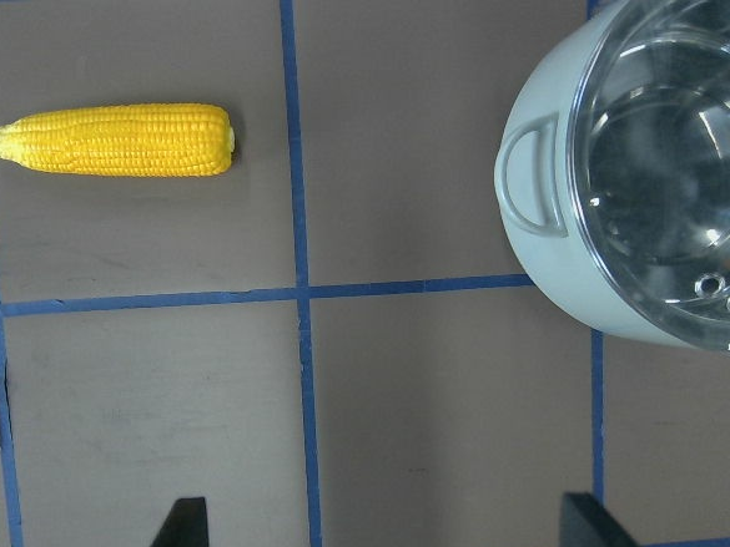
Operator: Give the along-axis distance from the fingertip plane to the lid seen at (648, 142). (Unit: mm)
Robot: 283
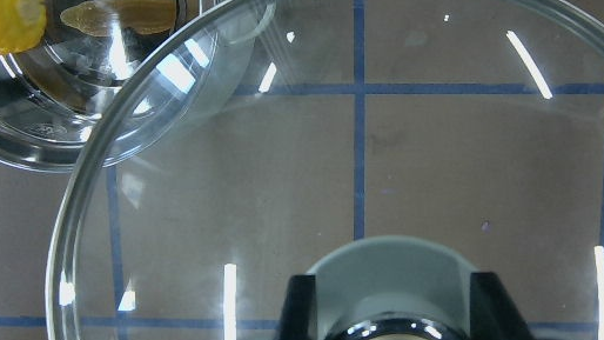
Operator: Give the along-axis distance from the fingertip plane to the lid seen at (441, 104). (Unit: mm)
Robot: 350
